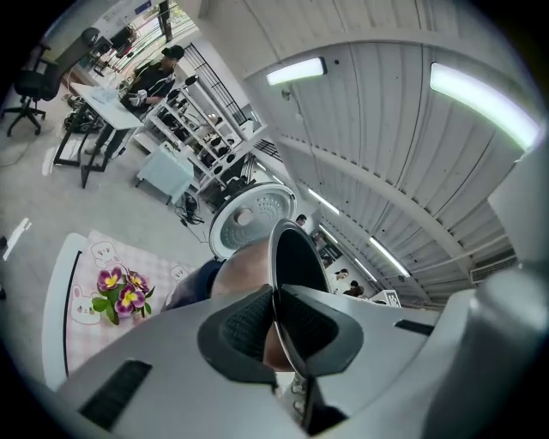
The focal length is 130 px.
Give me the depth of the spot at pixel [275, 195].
0.32 m
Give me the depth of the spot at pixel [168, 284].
0.33 m
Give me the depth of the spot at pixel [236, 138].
3.10 m
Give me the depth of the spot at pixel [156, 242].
1.14 m
